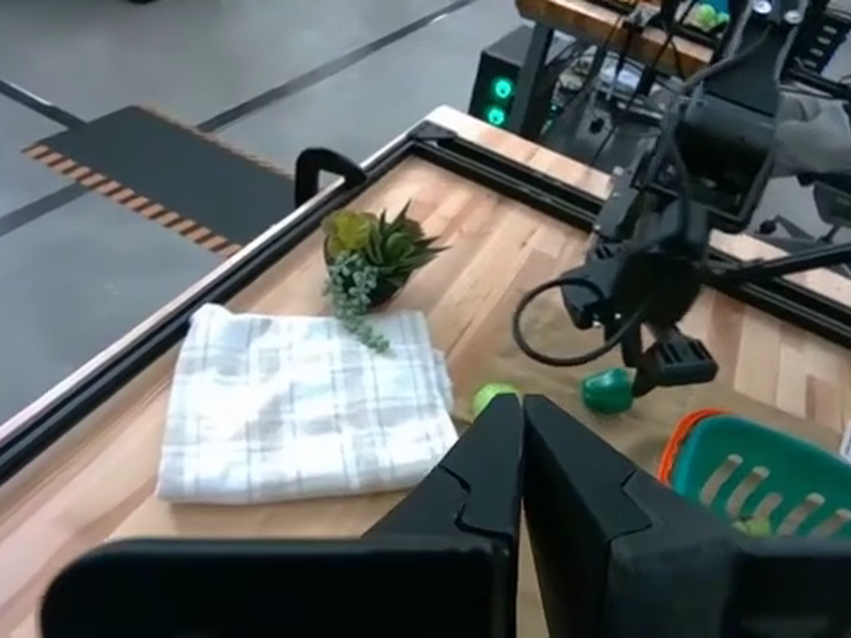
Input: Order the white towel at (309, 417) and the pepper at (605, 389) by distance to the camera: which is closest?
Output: The white towel.
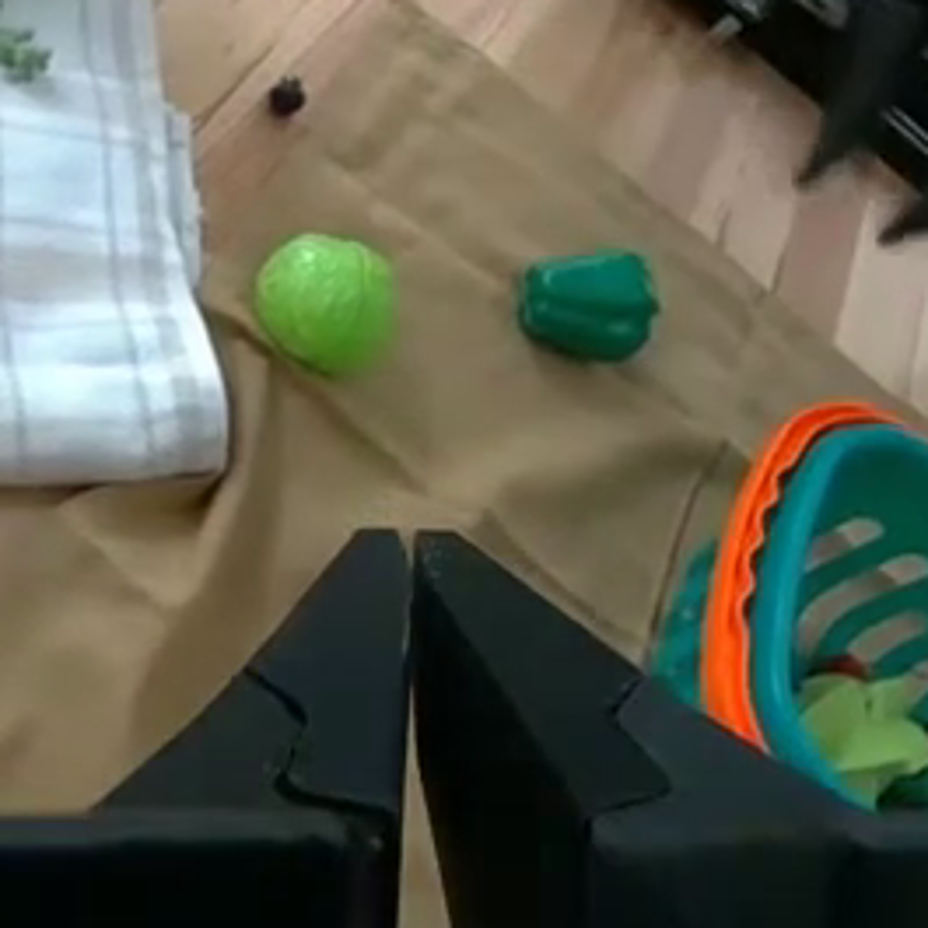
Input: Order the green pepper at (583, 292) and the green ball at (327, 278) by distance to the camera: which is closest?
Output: The green ball.
